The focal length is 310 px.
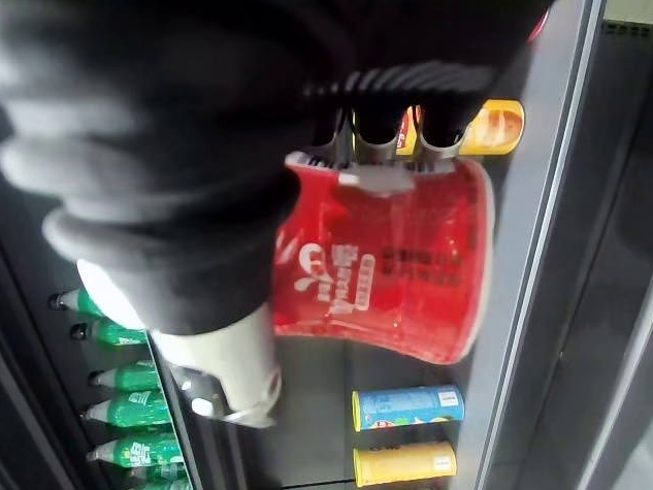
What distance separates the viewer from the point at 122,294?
0.061 m

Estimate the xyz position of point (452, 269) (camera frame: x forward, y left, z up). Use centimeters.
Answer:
(9.1, -3.6, -0.7)

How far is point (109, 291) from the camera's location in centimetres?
6.2

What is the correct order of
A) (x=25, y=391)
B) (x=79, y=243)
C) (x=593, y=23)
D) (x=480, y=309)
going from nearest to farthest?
(x=79, y=243) → (x=480, y=309) → (x=593, y=23) → (x=25, y=391)

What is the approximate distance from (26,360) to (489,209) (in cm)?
66.7

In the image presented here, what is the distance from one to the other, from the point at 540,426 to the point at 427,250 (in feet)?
3.407

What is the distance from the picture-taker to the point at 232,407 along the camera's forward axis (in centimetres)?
8.3

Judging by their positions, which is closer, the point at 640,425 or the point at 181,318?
the point at 181,318

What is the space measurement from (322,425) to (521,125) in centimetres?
75.9

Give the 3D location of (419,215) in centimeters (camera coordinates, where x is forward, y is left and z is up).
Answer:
(9.4, -2.8, 0.9)

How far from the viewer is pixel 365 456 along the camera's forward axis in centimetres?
60.6

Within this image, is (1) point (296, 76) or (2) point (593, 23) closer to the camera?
(1) point (296, 76)

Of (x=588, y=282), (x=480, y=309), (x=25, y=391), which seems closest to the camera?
(x=480, y=309)

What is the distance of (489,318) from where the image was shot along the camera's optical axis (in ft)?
1.645

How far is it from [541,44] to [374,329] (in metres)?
0.459

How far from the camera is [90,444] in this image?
55.1 cm

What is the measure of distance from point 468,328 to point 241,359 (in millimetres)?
65

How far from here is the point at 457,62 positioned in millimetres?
71

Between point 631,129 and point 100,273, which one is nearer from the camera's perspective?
point 100,273

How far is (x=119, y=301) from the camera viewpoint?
0.064 meters

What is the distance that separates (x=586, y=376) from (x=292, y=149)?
910 mm

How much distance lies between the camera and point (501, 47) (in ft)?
0.228

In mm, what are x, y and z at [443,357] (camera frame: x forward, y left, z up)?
(96, -36, -35)
